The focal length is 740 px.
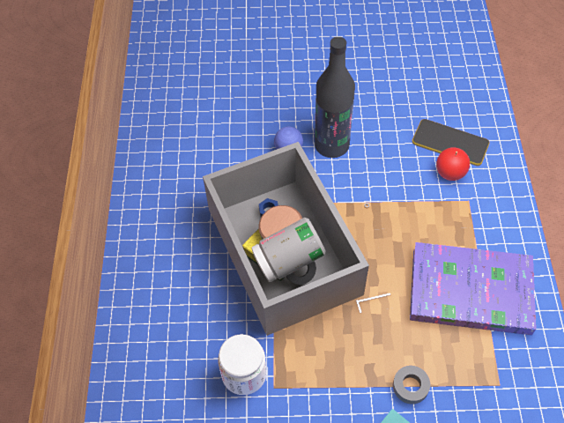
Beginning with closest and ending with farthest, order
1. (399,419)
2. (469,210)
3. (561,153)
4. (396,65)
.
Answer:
(399,419), (469,210), (396,65), (561,153)

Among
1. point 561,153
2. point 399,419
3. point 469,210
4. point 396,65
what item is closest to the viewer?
point 399,419

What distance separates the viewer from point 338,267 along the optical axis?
1419mm

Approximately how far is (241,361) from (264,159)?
1.315 ft

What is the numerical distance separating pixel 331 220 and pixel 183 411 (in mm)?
433

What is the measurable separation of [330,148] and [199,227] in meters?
0.320

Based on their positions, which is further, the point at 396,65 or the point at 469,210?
the point at 396,65

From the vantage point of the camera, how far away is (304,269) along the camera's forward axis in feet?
4.655

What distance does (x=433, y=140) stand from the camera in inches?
61.98

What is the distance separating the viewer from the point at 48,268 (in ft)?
8.037

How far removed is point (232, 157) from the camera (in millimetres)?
1571

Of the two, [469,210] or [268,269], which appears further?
[469,210]

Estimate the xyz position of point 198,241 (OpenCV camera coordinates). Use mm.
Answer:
(-166, 59, 1463)

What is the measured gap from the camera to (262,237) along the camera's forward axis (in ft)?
4.549

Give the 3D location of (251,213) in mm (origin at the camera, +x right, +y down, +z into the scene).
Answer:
(-62, 4, 1489)

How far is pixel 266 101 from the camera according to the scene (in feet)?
5.419

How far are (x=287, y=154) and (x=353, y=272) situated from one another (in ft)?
0.948

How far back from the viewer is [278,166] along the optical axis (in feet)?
4.780

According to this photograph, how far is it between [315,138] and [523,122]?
4.790 ft

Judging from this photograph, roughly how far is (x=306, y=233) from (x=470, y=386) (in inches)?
15.53

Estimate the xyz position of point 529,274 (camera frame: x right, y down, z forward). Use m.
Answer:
(0.463, 0.118, 1.375)

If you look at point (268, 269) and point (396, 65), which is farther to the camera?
point (396, 65)

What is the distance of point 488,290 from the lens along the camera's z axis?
1.360m
